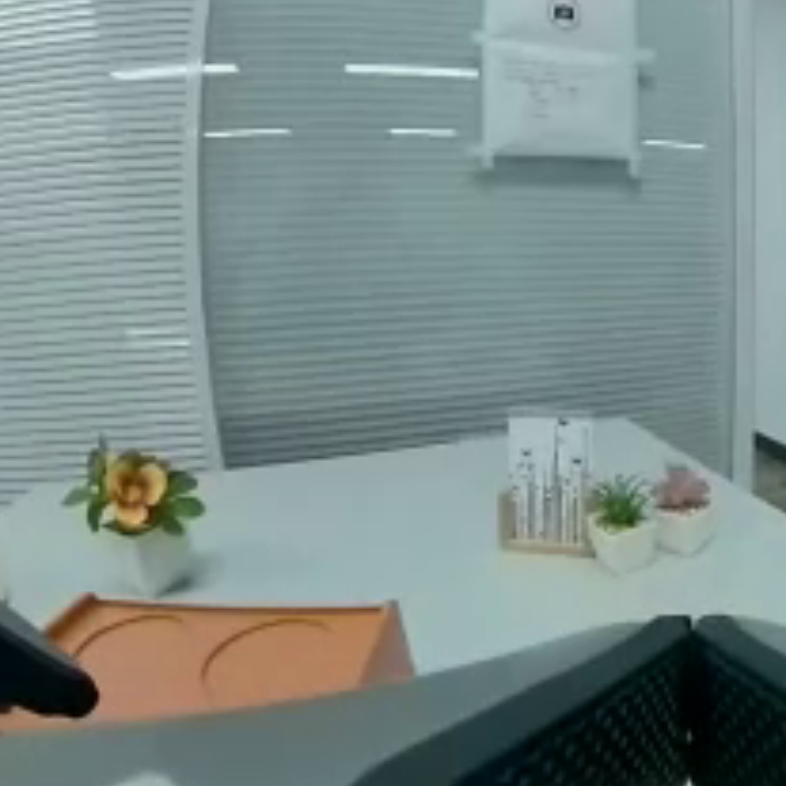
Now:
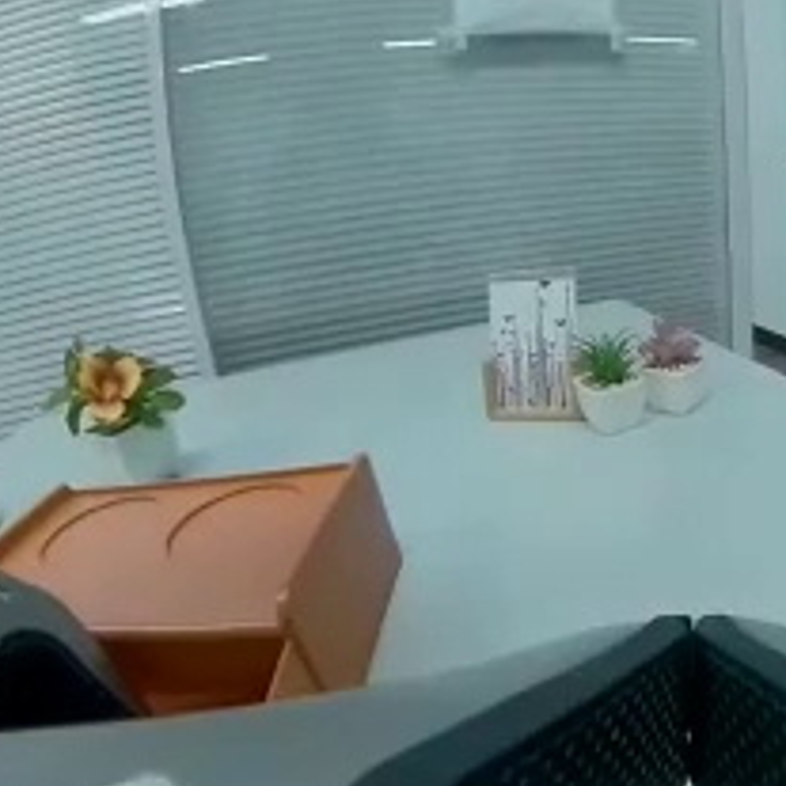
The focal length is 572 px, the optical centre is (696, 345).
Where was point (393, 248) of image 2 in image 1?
[407, 352]
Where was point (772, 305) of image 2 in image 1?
[773, 414]
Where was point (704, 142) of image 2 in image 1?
[713, 264]
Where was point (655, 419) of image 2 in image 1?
[663, 558]
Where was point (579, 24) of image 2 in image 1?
[600, 150]
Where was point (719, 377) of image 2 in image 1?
[726, 519]
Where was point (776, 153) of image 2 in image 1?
[780, 266]
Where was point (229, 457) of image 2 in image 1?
[244, 566]
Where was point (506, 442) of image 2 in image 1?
[519, 576]
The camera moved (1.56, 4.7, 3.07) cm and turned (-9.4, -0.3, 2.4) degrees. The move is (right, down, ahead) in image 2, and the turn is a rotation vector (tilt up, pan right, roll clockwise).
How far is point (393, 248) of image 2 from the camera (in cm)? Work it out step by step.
Match in image 1: (407, 352)
Lens distortion: too large to triangulate
Depth: about 97.0 cm
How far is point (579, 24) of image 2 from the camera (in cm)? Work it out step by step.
Match in image 1: (600, 150)
Lens distortion: too large to triangulate
Depth: about 100.2 cm
